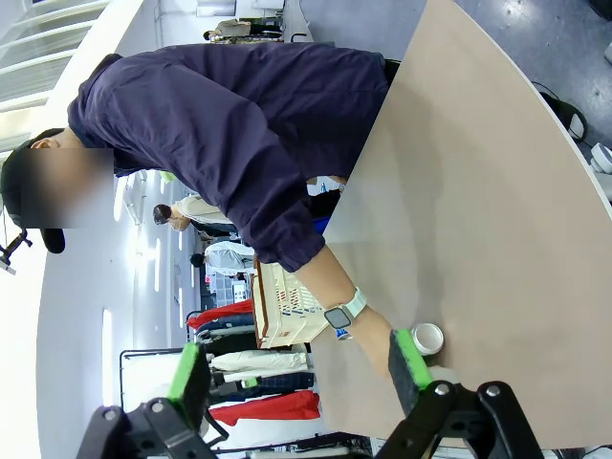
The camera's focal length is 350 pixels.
Q: Find the distance between the spot at pixel (89, 369) and the camera. Report lengths in inches. Just the number.
A: 106
Q: Find the distance between the spot at pixel (565, 267) and the camera. Report lengths in inches. Just the number.
A: 10
Q: Find the distance between the spot at pixel (114, 426) and the camera. Report lengths in inches. Just the number.
A: 3
Q: Find the distance between the spot at pixel (541, 52) and the camera. Report lengths in inches. Just the number.
A: 36
Q: Find the distance between the spot at pixel (112, 435) and the camera. Report lengths in inches. Just the number.
A: 3
Q: Find the distance between the spot at pixel (592, 119) and the camera. Report lengths in inches. Just the number.
A: 30
Q: distance from camera to the spot at pixel (159, 94)? Report lengths in inches. Just the number.
A: 18
